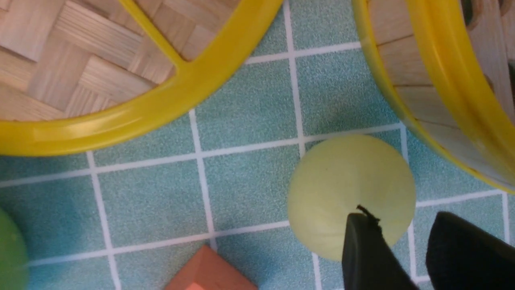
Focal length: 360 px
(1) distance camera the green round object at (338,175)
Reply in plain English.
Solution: About 5.6 inches from the camera.
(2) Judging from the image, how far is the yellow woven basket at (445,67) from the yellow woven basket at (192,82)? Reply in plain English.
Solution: Straight line: 3.6 inches.
